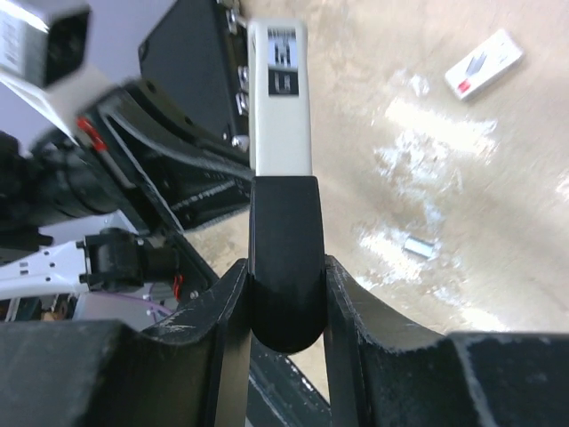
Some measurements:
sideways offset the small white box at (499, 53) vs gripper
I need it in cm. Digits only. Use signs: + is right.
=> +17.5
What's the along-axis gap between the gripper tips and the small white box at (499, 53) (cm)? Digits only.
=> 20.9
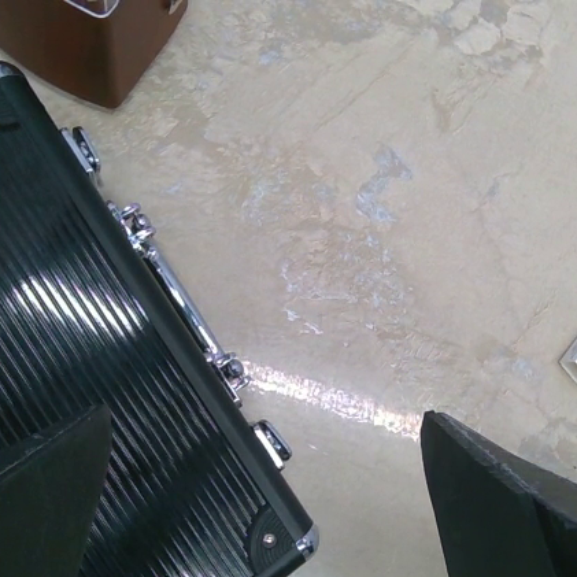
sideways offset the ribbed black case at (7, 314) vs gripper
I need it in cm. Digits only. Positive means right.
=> -12.4
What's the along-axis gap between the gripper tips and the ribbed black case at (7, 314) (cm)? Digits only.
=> 9.0
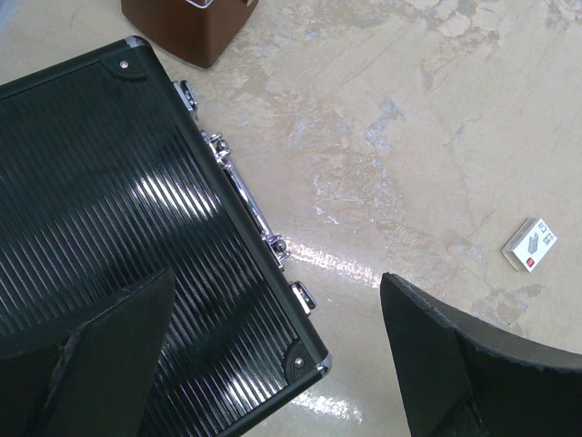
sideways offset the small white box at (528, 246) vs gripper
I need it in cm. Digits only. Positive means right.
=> +25.0
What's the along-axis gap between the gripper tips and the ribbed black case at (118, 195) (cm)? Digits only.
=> 9.7
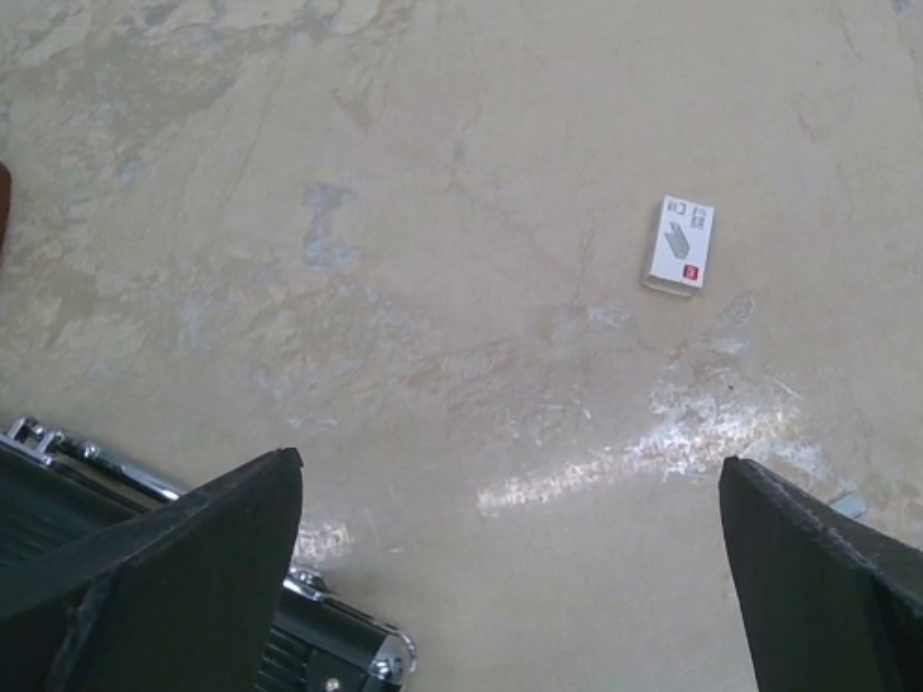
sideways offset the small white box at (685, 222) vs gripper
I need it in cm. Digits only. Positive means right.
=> +8.7
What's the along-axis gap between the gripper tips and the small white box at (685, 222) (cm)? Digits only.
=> 25.0
